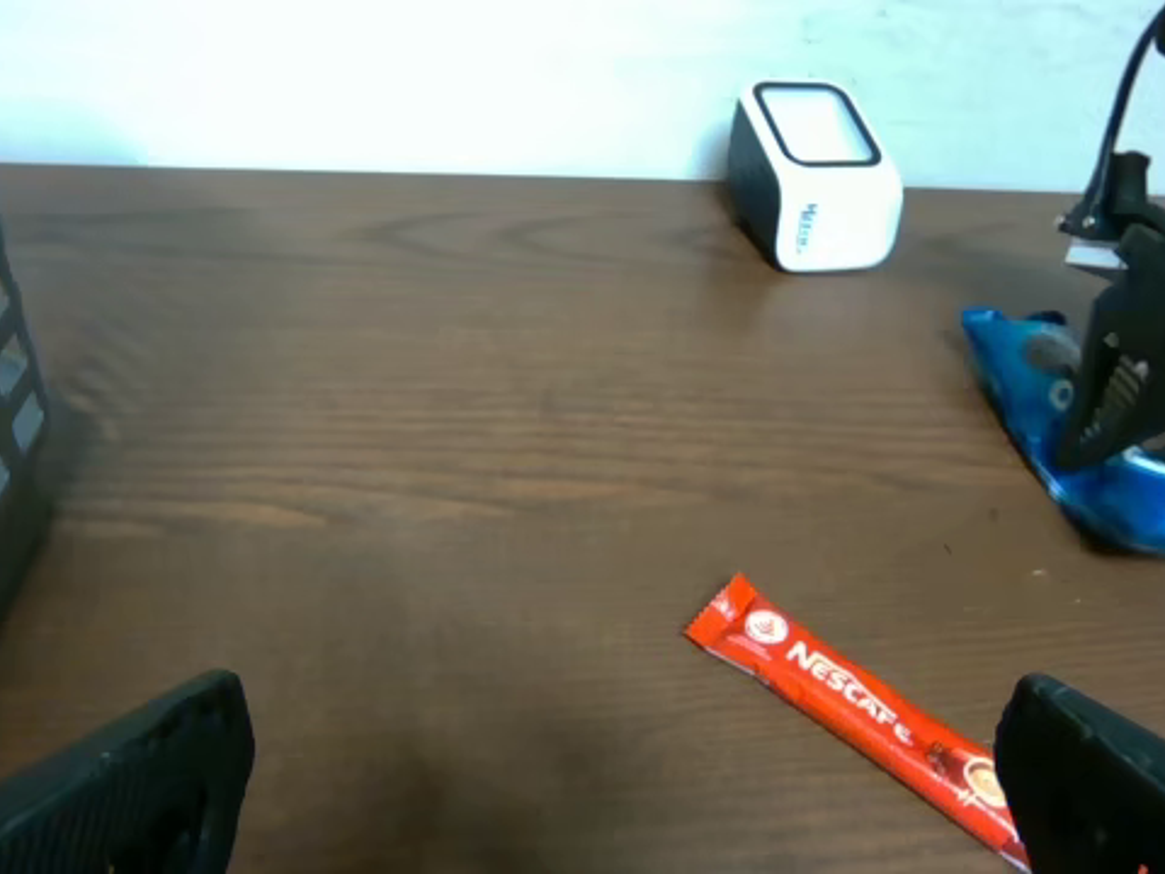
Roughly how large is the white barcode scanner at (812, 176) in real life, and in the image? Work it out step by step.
Physical size ≈ 11.4 cm
Edges: (729, 176), (899, 176)
Apparent size = 899 - 729 = 170 px
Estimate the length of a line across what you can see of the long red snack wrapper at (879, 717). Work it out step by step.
Physical size ≈ 2.3 cm
Edges: (857, 749), (895, 696)
Apparent size = √((895 - 857)² + (749 - 696)²) = 65 px
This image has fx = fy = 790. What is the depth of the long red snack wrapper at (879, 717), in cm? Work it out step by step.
Depth = focal length · physical size / apparent size = 790 · 2.3 / 65 = 28.0 cm
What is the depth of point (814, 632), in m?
0.296
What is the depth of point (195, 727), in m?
0.088
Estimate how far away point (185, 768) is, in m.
0.087
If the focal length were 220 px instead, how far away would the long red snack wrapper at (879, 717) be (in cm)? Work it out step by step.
Depth = focal length · physical size / apparent size = 220 · 2.3 / 65 = 7.8 cm
